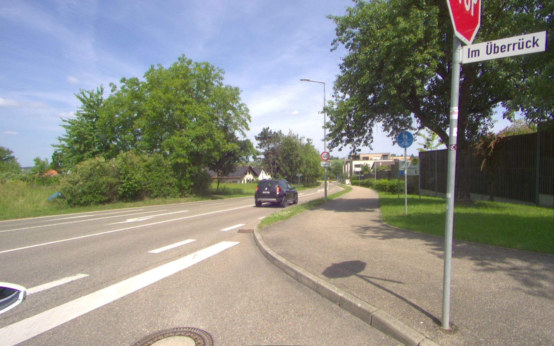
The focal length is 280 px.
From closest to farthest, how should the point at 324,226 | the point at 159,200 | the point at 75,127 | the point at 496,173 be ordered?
the point at 324,226 → the point at 496,173 → the point at 159,200 → the point at 75,127

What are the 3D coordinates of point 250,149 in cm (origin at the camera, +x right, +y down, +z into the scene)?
(-279, -286, 2956)

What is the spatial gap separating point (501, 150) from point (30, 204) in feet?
78.8

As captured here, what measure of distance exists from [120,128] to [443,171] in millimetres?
25928

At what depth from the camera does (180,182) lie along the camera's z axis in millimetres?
21909

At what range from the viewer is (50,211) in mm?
12876

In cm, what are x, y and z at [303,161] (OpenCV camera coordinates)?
(644, -415, 7091)

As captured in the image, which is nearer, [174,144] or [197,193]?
[174,144]

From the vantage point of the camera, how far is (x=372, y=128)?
44.6ft

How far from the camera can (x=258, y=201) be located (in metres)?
16.5

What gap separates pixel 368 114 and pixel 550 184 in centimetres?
842

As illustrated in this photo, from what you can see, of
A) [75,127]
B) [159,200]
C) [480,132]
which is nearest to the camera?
[480,132]

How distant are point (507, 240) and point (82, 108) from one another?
3053cm

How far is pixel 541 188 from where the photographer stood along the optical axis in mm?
12446

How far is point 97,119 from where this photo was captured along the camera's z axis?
25.0 m

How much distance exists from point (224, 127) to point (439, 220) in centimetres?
2354

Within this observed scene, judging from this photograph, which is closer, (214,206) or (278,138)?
(214,206)

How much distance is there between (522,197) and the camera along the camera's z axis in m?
13.6

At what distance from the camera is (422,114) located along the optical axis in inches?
522

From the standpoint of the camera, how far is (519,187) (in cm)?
1364

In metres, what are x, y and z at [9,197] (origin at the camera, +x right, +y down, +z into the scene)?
(-12.77, 0.89, 13.51)

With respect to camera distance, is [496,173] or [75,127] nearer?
[496,173]

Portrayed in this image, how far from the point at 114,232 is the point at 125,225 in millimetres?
1141
